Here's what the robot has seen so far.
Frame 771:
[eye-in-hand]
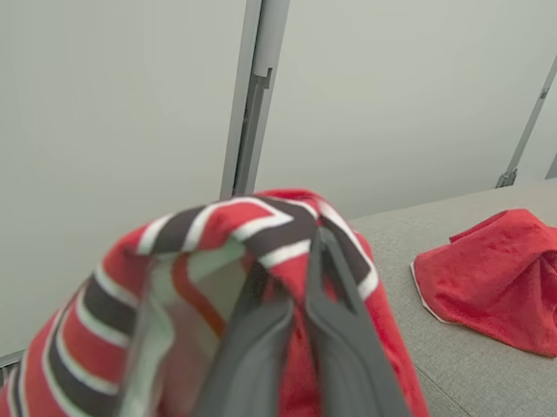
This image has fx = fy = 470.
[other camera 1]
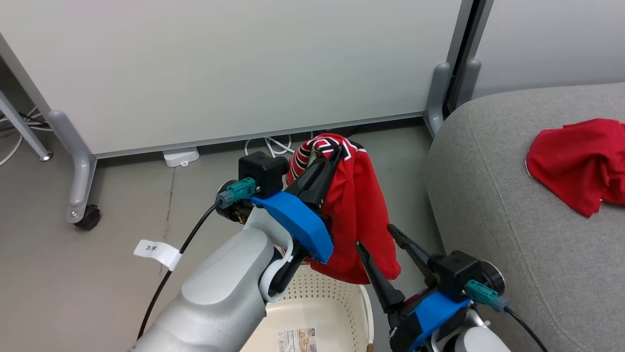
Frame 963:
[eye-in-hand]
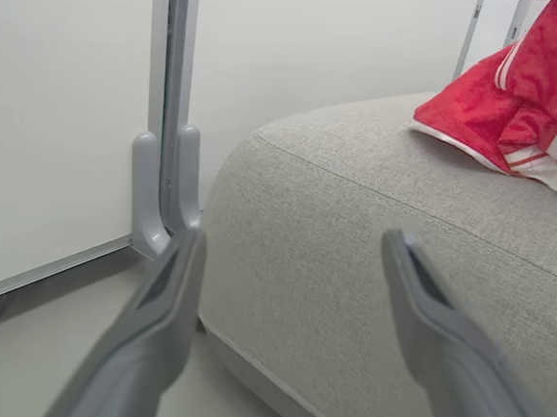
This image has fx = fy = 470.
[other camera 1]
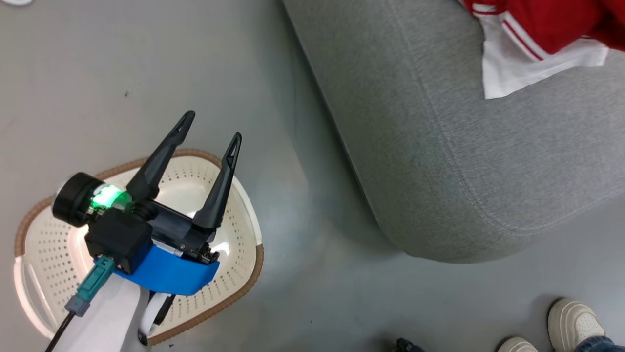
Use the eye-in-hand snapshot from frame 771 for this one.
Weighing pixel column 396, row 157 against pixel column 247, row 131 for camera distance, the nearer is pixel column 247, row 131.
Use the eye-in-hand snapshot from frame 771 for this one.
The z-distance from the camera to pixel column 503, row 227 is 442 millimeters.
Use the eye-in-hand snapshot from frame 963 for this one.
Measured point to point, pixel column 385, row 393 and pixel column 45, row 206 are 463 millimeters apart.
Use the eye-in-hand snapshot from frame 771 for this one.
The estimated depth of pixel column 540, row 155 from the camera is 1417 millimeters.
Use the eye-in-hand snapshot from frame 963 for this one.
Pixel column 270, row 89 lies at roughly 832 millimeters from the camera.
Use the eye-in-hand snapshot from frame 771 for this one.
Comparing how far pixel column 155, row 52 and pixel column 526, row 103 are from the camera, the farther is pixel column 526, row 103.
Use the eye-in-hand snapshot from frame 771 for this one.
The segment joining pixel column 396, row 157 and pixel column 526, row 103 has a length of 579 millimeters.
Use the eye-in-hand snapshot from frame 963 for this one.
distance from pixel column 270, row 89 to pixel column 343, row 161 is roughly 471 millimeters
